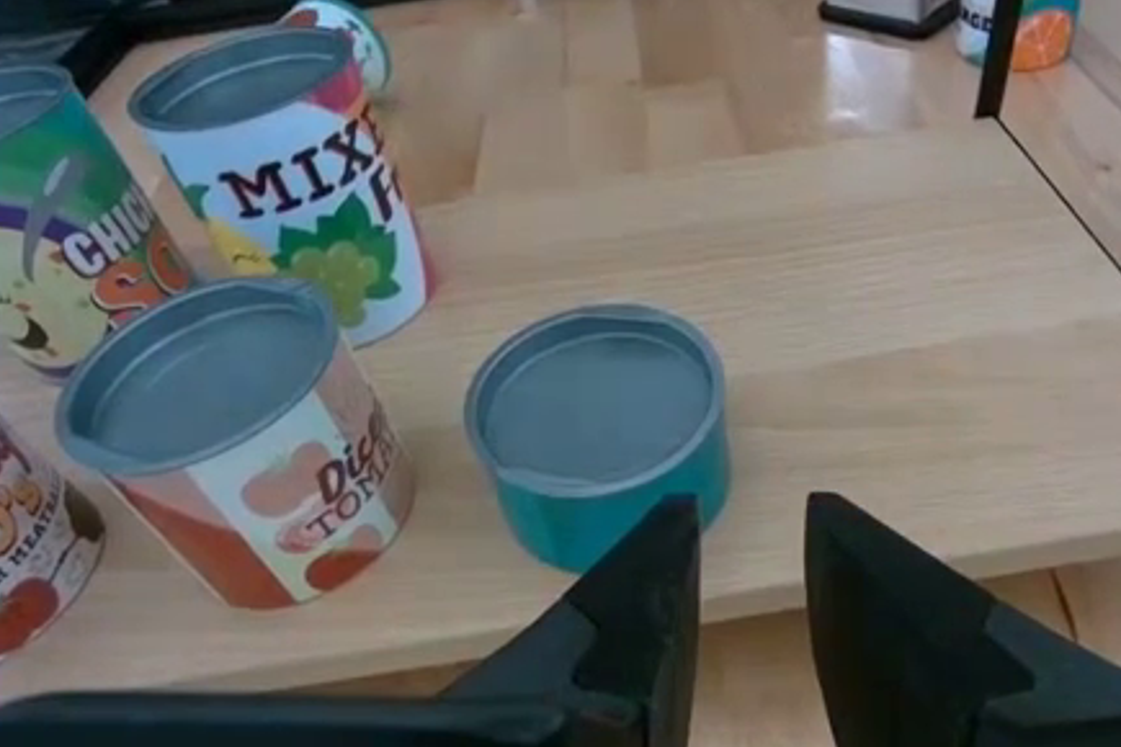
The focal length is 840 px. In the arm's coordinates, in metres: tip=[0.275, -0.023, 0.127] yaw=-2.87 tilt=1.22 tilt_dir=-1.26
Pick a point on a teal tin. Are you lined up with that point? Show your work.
Teal tin: at (599, 423)
Spot straight below the gripper: below the picture
Offset right in the picture: about -0.033 m
Offset up in the picture: about 0.080 m
Picture right, in the arm's axes = (cos(yaw), sin(yaw)) = (cos(-2.87), sin(-2.87)) = (-0.963, -0.268)
Picture up, in the arm's axes = (-sin(yaw), cos(yaw)) = (0.268, -0.963)
Move = offset right * picture right + offset up * picture up = -0.033 * (-0.963, -0.268) + 0.080 * (0.268, -0.963) = (0.053, -0.068) m
Target = tip + move = (0.275, -0.023) + (0.053, -0.068) = (0.328, -0.091) m
Length of the move = sqrt(0.053^2 + (-0.068)^2) = 0.086 m
Lined up (within 0.02 m)? 0.086 >= 0.02, so no
